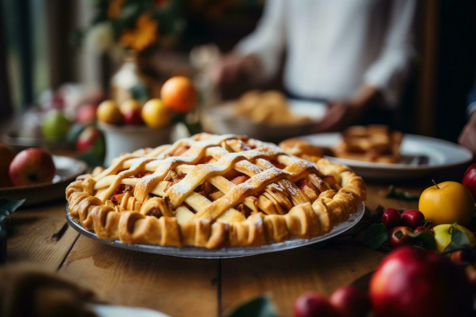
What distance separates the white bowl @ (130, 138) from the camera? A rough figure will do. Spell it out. ninety-one centimetres
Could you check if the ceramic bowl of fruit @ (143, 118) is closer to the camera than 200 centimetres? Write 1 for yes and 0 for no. 1
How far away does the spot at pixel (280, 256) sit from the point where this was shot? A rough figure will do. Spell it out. sixty centimetres
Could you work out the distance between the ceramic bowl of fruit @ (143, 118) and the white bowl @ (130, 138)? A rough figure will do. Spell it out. four centimetres
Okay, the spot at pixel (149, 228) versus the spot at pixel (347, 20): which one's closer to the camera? the spot at pixel (149, 228)
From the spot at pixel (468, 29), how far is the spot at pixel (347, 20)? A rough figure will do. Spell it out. twenty-nine centimetres
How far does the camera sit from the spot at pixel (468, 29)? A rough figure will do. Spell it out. one hundred thirty-one centimetres
